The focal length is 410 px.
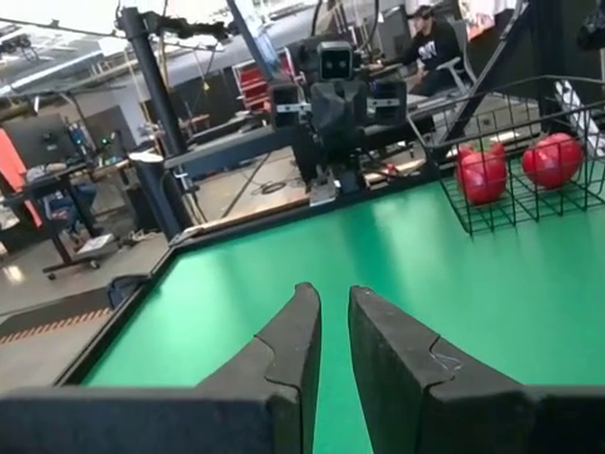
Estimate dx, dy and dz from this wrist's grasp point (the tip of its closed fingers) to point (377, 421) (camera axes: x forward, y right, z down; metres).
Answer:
(-0.028, 0.006, 0.019)

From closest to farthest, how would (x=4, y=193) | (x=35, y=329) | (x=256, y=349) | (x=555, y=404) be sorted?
1. (x=555, y=404)
2. (x=256, y=349)
3. (x=35, y=329)
4. (x=4, y=193)

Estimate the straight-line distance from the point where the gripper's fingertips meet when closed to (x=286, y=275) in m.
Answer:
0.487

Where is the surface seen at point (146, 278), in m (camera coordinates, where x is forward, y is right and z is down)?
(0.710, -0.273, 0.089)

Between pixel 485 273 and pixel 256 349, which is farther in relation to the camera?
pixel 485 273

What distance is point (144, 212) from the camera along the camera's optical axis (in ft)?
18.554

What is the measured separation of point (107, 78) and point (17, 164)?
5.015 ft

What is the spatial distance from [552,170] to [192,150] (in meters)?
0.998

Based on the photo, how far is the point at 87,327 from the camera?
3235 mm

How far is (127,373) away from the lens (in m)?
0.472

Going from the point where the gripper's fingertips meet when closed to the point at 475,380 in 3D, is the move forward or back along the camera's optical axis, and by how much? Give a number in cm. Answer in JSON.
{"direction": "back", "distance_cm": 5.0}

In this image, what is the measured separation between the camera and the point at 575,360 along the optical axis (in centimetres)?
28.9

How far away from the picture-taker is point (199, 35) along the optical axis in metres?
1.435

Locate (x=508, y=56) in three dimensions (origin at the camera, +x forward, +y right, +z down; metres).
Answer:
(0.712, 0.358, -0.298)

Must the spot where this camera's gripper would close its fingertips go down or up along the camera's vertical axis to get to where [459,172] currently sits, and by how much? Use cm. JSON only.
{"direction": "up", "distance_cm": 10.0}

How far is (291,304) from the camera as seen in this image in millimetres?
91

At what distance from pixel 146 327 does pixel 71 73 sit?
18.849 ft

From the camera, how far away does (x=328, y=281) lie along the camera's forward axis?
0.528m

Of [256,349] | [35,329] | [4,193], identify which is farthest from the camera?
[4,193]

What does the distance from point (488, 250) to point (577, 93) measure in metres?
0.397

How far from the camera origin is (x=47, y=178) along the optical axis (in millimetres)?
4654

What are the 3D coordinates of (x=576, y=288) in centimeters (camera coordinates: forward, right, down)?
(36.1, 24.2, 5.4)

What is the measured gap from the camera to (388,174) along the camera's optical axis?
79.6 centimetres

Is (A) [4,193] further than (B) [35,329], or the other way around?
(A) [4,193]

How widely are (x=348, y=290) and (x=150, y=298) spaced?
0.363 m

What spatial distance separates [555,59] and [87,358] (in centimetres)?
85.6

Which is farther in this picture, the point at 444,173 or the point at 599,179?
the point at 444,173
